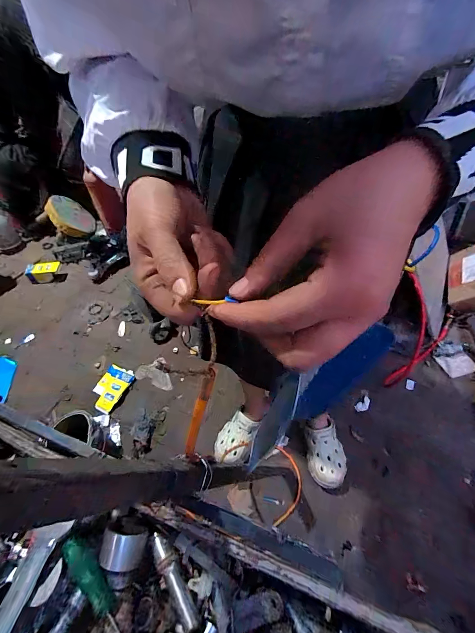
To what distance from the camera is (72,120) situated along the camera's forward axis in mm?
1664

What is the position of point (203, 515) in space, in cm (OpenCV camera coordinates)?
(-3.0, 17.4, 27.3)

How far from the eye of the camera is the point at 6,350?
1.31m

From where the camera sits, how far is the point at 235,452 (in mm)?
953

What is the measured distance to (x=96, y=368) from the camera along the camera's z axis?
1254 mm

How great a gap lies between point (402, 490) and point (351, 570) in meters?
0.28

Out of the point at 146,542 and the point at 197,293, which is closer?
the point at 197,293

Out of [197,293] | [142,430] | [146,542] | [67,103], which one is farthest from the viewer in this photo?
[67,103]

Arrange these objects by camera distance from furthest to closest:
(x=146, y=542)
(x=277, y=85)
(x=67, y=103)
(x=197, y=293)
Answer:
(x=67, y=103) → (x=146, y=542) → (x=277, y=85) → (x=197, y=293)

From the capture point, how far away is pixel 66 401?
1143 millimetres

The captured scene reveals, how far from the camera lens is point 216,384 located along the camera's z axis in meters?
1.17

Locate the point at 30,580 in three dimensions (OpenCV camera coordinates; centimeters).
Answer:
(-17.6, 22.4, 26.4)

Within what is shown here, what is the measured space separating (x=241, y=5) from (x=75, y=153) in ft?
6.28

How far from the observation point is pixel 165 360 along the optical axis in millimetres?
1255

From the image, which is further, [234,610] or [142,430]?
[142,430]

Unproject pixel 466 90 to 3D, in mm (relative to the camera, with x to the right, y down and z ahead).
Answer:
(137, -136, 187)

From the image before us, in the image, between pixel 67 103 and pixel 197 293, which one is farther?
pixel 67 103

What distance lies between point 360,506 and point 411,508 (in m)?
0.15

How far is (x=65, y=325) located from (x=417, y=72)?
5.013ft

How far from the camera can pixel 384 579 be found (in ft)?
2.61

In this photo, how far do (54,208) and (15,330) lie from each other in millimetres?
761

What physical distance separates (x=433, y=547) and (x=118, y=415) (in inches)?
40.51

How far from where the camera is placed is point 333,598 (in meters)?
0.23
